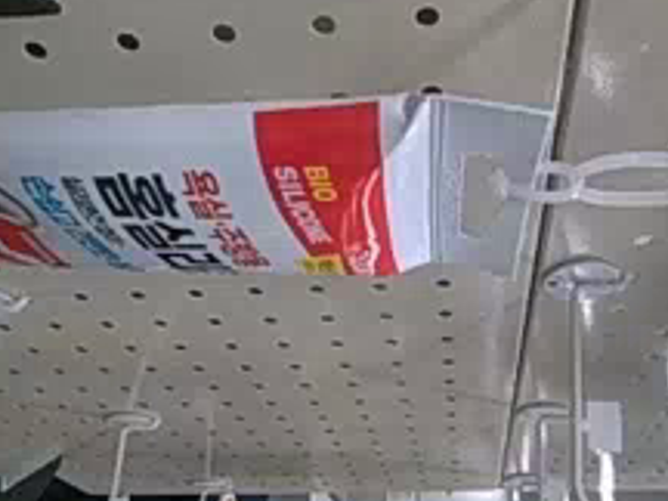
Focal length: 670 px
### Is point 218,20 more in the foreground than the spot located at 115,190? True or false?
False.

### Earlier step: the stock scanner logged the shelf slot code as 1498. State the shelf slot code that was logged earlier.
Slot code 1498

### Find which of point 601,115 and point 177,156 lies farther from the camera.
Point 601,115.

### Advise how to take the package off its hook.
Hold the package by its body and slide the hole in its tab along the hook until it comes free, without tearing the tab.

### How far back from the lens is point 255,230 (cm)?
11.4 centimetres.

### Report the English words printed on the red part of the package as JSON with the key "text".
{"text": "BIO SILICONE"}

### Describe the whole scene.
A white and red package with Korean and English text hangs from a pale hook by its clear end tab. Behind it is a light-coloured pegboard with rows of dark holes, and several other pale hooks are visible around it. The view appears to be turned on its side.

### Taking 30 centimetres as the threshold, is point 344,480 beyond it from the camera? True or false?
True.

